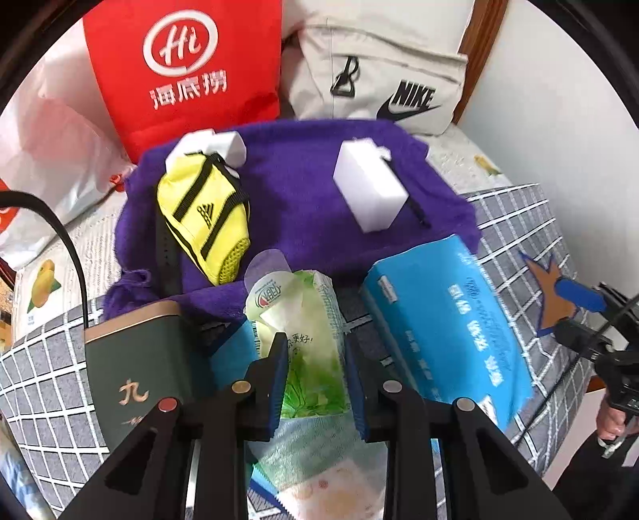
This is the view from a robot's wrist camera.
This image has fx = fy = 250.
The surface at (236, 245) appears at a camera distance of 0.156 meters.
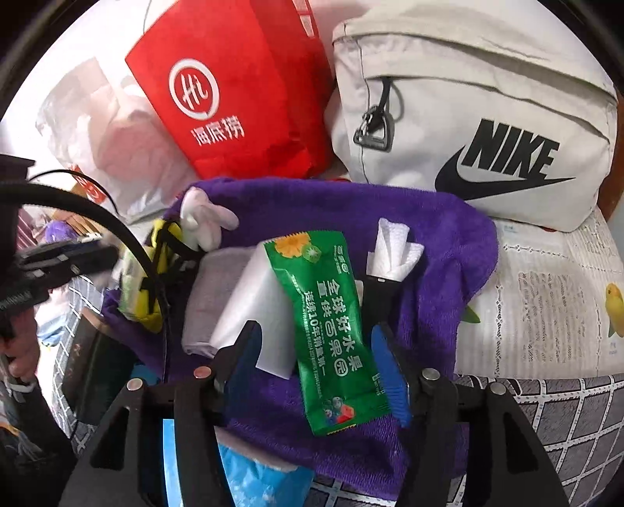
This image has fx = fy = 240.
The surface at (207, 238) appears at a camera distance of 0.226 meters.
